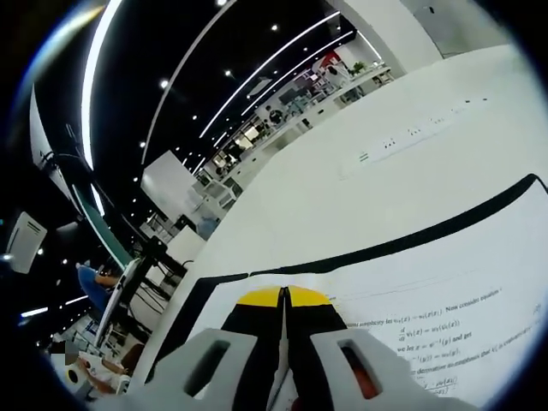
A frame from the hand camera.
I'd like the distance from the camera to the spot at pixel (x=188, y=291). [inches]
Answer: 12.9 in.
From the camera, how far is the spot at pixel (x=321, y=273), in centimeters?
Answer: 13.7 cm.
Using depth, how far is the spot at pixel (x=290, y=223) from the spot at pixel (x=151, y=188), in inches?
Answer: 190.6 in.
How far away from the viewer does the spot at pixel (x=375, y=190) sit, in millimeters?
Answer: 169 mm.
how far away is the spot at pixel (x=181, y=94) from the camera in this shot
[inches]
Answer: 112.1 in.
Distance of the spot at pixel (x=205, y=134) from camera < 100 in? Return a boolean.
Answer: False
